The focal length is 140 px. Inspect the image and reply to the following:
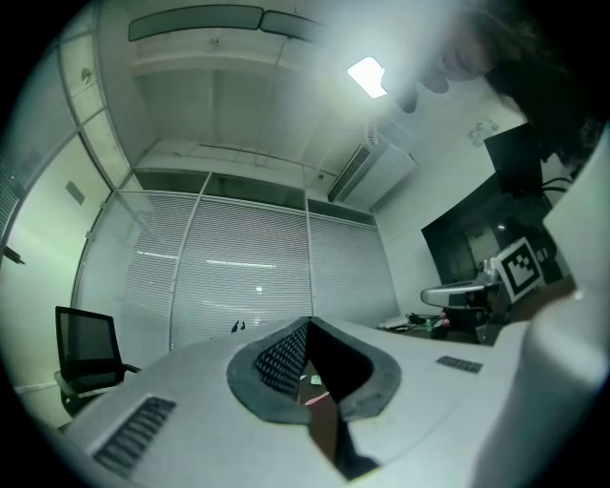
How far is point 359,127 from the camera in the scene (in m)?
1.733

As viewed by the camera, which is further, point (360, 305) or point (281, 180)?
point (281, 180)

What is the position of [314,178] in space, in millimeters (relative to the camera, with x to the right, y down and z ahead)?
(93, -1027, 2110)

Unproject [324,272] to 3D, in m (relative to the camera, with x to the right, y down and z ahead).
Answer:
(0.186, 0.308, 1.595)

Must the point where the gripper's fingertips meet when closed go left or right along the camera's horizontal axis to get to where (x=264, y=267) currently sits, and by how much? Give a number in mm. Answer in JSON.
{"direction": "left", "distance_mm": 435}

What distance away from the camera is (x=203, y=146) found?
1.715 m

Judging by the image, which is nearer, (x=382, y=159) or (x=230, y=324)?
(x=230, y=324)

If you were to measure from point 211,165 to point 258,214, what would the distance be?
1.076m

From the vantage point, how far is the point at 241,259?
1312mm

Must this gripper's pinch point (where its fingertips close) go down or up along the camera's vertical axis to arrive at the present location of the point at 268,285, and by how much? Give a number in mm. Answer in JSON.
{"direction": "down", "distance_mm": 332}

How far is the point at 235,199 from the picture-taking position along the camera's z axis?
152.6cm

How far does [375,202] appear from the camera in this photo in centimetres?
223.0

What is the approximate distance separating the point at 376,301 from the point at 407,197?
1.586m

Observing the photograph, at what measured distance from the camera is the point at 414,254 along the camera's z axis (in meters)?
1.684

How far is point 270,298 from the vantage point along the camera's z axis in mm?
1261

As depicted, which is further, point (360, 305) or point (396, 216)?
point (396, 216)

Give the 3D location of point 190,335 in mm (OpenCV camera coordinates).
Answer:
(-962, 746, 861)

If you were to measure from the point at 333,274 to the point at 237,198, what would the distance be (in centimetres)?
144.4

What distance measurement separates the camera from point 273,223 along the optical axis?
1.614 meters

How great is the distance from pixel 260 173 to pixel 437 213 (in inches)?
95.30

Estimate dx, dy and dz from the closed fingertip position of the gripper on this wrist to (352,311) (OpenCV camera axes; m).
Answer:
(0.490, 0.699, 1.396)

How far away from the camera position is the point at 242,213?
1.516 meters

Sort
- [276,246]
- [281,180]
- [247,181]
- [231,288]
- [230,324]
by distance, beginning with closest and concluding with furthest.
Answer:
[230,324], [231,288], [276,246], [247,181], [281,180]

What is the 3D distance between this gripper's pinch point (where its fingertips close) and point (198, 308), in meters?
1.364

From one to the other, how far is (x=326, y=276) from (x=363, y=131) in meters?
2.215

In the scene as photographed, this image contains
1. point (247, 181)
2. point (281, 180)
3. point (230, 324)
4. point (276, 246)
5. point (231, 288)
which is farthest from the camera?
point (281, 180)

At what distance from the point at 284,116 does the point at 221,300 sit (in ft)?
7.763
